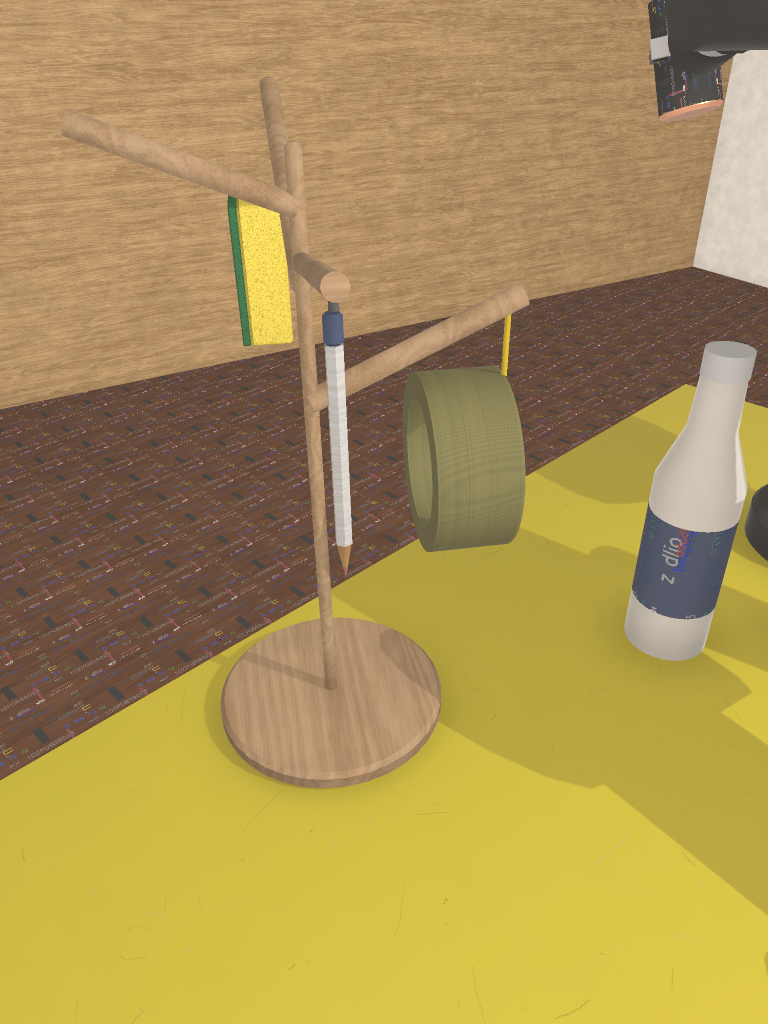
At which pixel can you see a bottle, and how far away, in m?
[693, 514], 0.511 m

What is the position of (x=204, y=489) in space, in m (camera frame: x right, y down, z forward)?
(-0.559, -0.070, 2.416)

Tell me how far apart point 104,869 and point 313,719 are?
0.150 m

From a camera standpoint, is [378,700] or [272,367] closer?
[378,700]

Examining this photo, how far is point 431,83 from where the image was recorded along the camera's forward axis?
320.1 centimetres

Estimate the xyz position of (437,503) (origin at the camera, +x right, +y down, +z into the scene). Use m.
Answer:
(0.029, -0.005, 0.419)

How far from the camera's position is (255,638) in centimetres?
60.5

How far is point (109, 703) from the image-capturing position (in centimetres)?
165.8

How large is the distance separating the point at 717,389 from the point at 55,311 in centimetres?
287.7

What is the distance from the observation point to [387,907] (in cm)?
42.0

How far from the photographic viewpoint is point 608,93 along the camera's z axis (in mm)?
3653

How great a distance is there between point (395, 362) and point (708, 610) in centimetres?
30.8

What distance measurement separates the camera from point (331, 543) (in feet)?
7.070

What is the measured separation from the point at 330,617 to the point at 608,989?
25.3cm

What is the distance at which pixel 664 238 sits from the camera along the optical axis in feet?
14.002

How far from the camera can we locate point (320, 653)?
1.868 ft

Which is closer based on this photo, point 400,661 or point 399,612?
point 400,661

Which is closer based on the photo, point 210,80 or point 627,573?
point 627,573
